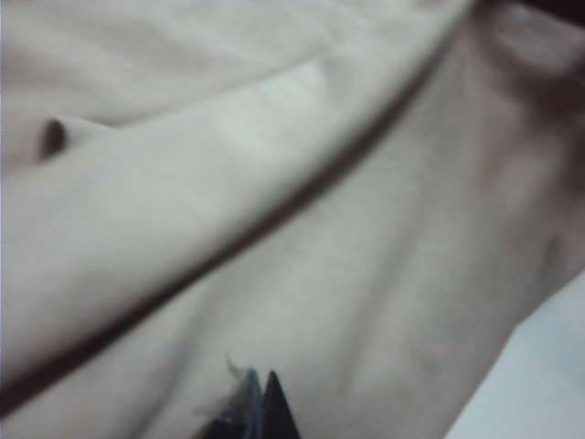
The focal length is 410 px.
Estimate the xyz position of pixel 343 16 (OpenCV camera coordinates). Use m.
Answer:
(0.019, -0.089, 0.182)

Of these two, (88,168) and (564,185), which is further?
(564,185)

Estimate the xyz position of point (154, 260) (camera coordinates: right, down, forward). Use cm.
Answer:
(-4.5, 1.2, 12.9)

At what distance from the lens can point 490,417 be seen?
175 millimetres

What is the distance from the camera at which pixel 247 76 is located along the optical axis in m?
0.159

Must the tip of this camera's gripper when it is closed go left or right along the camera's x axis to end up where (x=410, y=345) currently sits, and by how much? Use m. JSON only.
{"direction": "right", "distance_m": 0.052}

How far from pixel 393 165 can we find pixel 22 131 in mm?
136

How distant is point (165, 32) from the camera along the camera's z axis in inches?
5.85

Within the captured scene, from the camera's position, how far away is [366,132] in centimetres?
17.6

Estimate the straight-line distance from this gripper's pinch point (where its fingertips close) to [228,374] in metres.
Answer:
0.043

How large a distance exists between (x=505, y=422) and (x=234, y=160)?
0.515ft

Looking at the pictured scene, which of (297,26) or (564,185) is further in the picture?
(564,185)

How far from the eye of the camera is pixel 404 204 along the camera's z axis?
0.585 feet

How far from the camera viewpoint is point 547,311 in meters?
0.199

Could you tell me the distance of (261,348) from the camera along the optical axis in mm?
140

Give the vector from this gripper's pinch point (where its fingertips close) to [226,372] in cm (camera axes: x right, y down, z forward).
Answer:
(-1.5, 1.1, 3.9)

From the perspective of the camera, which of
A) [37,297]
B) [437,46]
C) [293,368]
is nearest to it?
[37,297]

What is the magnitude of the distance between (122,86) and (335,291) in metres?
0.103

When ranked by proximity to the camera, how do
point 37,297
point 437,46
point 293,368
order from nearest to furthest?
point 37,297
point 293,368
point 437,46

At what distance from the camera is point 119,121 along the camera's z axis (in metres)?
0.137

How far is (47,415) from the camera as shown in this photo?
4.49 inches

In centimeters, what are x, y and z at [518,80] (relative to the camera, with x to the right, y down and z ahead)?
(11.4, -7.3, 21.8)

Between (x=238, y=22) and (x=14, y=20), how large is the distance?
0.074 metres

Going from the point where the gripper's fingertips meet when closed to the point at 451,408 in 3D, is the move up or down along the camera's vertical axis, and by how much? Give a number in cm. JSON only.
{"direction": "down", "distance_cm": 3.7}

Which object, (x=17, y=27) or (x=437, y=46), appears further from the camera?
(x=437, y=46)

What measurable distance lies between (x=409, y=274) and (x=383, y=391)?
47 millimetres

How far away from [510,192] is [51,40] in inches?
7.85
